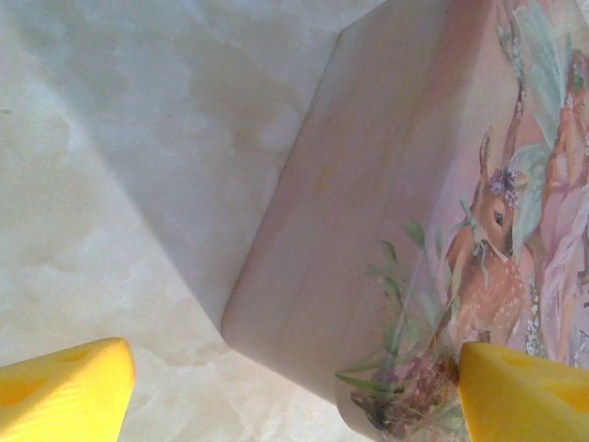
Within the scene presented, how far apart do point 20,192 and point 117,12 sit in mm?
70

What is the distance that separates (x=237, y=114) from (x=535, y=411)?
0.136m

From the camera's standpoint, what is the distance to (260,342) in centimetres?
12.3

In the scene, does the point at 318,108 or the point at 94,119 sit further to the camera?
the point at 318,108

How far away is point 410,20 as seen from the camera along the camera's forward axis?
13.2 cm

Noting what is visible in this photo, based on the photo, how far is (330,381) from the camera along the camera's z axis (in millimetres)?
93

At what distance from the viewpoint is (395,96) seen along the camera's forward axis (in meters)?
0.120

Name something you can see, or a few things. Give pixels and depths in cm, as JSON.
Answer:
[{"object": "pink tin", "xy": [371, 184], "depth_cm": 11.2}]

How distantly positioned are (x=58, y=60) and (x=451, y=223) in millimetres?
129

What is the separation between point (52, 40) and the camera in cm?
11.7

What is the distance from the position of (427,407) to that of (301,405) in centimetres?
9.5

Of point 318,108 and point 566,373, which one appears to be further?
point 318,108

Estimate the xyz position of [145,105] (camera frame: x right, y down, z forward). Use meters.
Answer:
(-0.054, -0.042, 0.133)

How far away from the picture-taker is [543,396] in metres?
0.065

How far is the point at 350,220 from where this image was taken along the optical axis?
4.42 inches

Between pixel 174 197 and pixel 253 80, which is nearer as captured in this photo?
pixel 174 197

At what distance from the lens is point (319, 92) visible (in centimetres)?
17.3

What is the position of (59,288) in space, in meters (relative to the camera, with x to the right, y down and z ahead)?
(-0.075, 0.021, 0.115)
